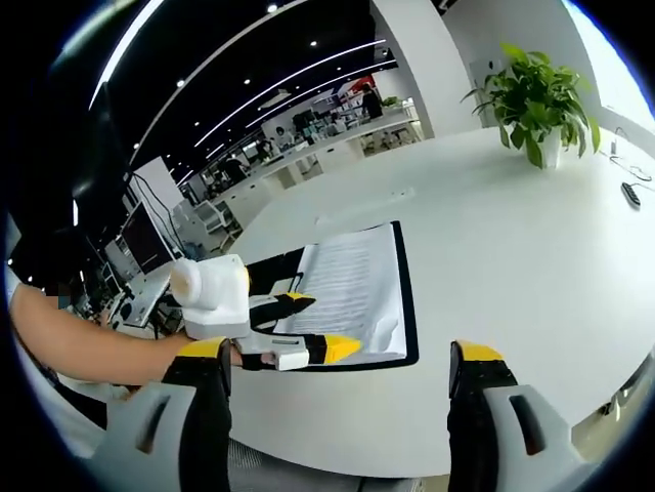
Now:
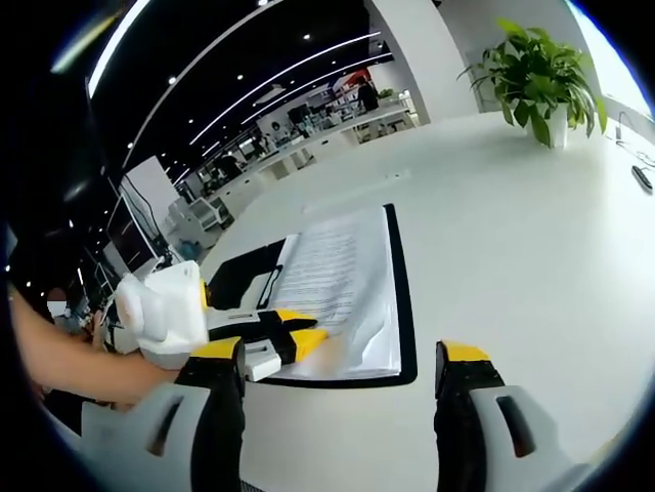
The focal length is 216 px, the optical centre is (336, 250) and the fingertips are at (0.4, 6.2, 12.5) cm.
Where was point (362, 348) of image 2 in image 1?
[377, 338]
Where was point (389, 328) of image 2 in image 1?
[398, 323]
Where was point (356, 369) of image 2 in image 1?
[371, 354]
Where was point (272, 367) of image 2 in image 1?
[299, 359]
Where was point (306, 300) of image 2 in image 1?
[327, 301]
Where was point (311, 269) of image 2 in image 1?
[330, 275]
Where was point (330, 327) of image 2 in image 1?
[348, 321]
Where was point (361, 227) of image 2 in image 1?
[372, 241]
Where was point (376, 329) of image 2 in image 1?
[390, 325]
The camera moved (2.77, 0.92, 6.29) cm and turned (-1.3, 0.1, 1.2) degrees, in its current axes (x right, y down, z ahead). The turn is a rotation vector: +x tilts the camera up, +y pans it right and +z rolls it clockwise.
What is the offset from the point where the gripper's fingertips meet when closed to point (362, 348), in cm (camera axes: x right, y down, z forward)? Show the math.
Match in image 1: (377, 338)
Lens distortion: small
With the camera's turn undone = (377, 338) rotated by (1.3, -0.1, -1.2) degrees = (378, 331)
Parallax in y = 331 - 348 = -17 px
Pixels from centre = 331 - 250 = 81 px
Depth = (focal length × move down - pixels from centre × move ahead) / parallax = (216 × 0.92 - 81 × 6.29) / (-17) = (198.72 - 509.49) / (-17) = -310.77 / (-17) = 18.3 cm
Right of the camera ≈ 2.4 cm
Down from the camera ≈ 8.9 cm
Offset = (right, down, depth) - fingertips = (2.4, 8.9, 18.3) - (0.4, 6.2, 12.5) = (2.0, 2.7, 5.8) cm
Between the fingers? no
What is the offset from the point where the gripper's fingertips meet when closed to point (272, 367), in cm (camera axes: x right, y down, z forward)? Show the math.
Match in image 1: (299, 359)
Lens distortion: too large to triangulate
Estimated depth ≈ 16.5 cm
Right of the camera ≈ -5.6 cm
Down from the camera ≈ 10.3 cm
Offset = (right, down, depth) - fingertips = (-5.6, 10.3, 16.5) - (0.4, 6.2, 12.5) = (-6.0, 4.1, 4.0) cm
Between the fingers? no
